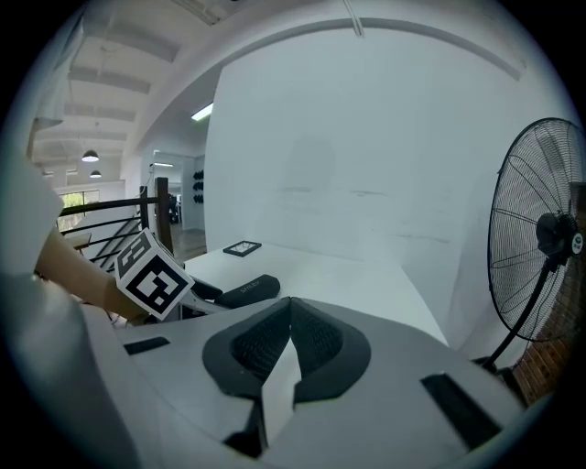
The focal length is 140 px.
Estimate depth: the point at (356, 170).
Depth: 499 millimeters.
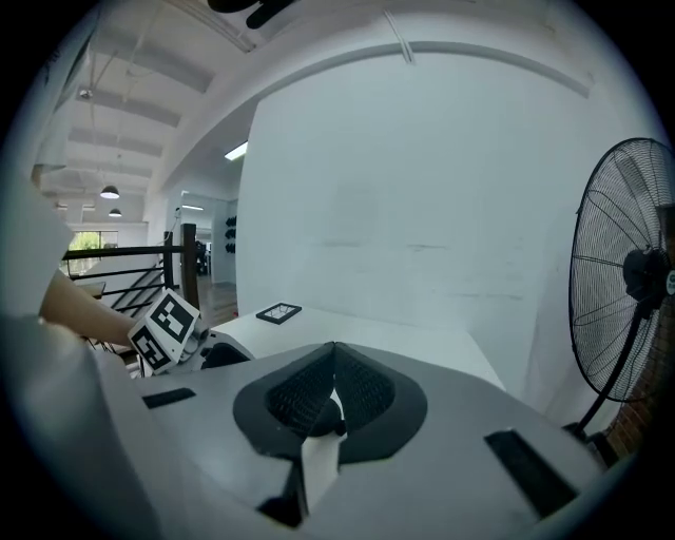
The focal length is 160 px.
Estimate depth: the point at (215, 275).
Depth: 3903 millimeters.
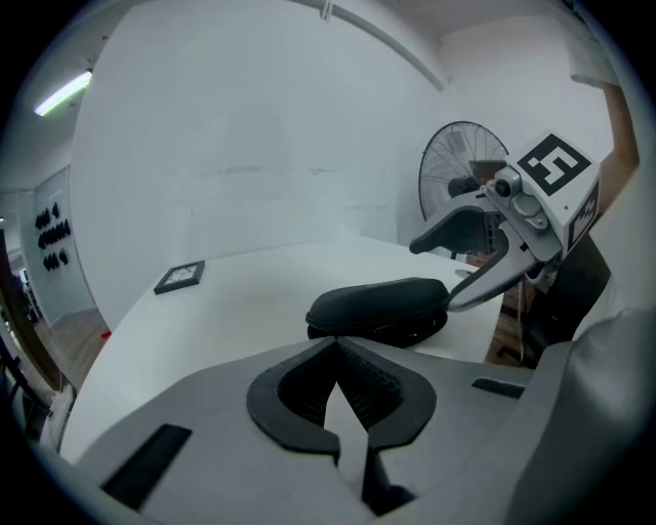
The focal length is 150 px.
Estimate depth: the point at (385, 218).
Depth: 814 millimeters.
